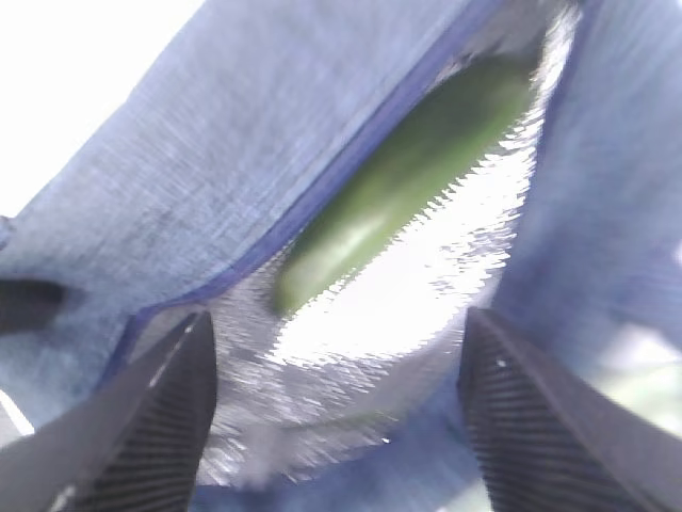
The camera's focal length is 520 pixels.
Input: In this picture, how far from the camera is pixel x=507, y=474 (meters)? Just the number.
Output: 0.095
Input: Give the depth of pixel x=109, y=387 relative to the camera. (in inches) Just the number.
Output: 3.4
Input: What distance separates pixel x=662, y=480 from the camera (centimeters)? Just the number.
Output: 6.1
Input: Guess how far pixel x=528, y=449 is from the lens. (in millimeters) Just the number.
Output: 86
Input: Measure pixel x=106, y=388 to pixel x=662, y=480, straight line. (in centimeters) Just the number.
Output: 7.9
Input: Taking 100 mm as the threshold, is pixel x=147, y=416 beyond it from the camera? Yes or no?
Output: No
